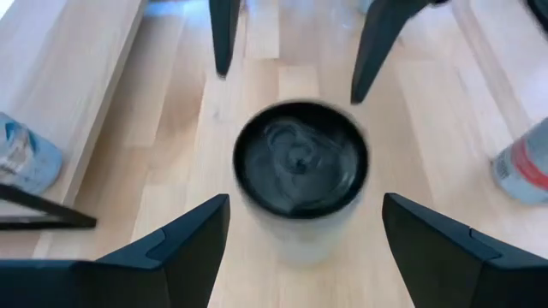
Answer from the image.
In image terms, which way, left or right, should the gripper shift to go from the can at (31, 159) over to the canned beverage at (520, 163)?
right

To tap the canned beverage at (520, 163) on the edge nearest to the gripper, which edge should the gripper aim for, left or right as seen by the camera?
left

